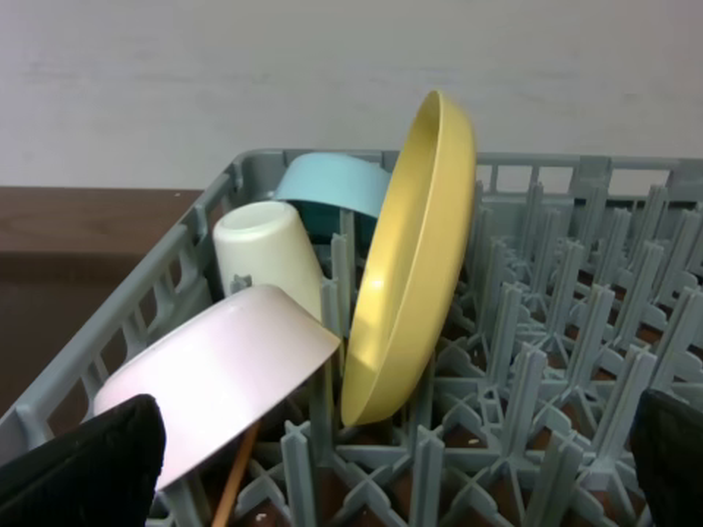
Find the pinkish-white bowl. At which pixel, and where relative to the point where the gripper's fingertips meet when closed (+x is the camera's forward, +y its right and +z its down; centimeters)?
[217, 382], offset (9.8, -6.0, 1.3)

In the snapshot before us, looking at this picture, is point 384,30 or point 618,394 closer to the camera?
point 618,394

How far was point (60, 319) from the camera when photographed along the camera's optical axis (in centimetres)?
39.9

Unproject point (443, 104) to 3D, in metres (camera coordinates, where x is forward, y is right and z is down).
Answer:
(0.207, 0.041, -0.070)

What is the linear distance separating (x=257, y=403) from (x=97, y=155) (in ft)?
1.841

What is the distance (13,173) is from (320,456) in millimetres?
621

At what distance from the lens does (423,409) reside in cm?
23.9

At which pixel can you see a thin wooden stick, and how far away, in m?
[232,479], 0.248 m

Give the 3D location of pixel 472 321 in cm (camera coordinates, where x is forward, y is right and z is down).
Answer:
(36.4, 9.4, 4.5)

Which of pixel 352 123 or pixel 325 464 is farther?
pixel 352 123

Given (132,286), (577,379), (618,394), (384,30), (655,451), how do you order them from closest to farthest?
(655,451) → (618,394) → (132,286) → (577,379) → (384,30)

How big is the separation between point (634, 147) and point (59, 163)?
73.2cm

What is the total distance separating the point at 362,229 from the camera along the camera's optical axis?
37.6 cm

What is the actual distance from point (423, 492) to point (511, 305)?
121 mm

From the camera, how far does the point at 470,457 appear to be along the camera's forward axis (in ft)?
0.843

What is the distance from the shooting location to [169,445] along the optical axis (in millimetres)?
185

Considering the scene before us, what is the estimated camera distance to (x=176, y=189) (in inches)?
25.21

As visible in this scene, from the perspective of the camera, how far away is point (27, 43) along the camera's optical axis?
571mm

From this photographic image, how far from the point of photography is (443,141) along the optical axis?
19.0cm
